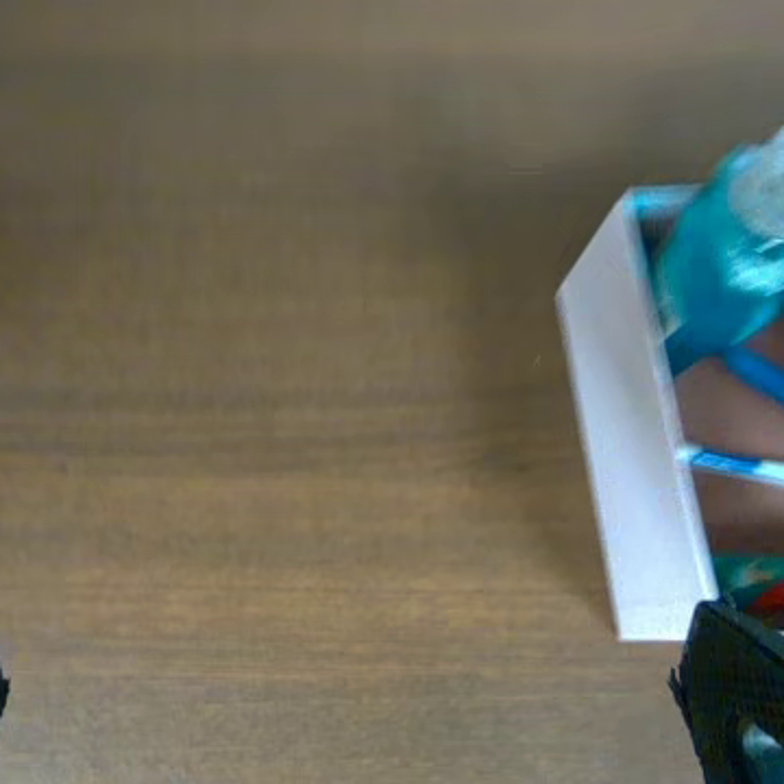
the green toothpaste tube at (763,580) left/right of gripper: Right
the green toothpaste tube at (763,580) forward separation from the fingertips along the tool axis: 19 centimetres
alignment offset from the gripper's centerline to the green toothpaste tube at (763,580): Right 20 centimetres, then down 15 centimetres
